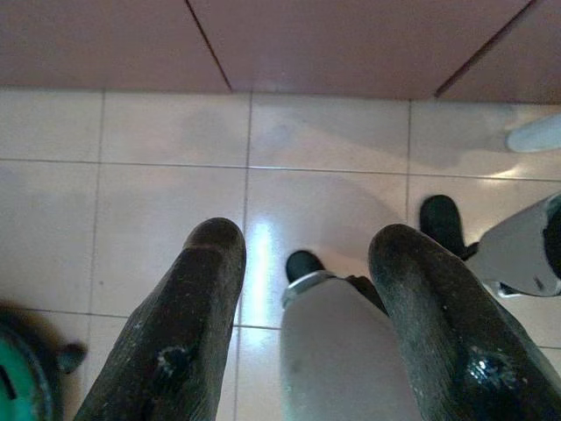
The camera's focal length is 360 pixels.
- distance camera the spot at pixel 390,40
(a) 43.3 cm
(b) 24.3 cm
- a
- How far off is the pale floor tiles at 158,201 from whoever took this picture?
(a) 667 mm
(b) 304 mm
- a
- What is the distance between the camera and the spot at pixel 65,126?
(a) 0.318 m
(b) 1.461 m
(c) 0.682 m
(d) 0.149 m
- c
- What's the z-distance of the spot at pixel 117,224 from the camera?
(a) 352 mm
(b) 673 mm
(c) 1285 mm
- b
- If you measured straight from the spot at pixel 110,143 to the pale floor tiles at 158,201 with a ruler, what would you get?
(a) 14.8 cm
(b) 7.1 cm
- a
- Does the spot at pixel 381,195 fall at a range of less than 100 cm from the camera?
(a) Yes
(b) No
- a
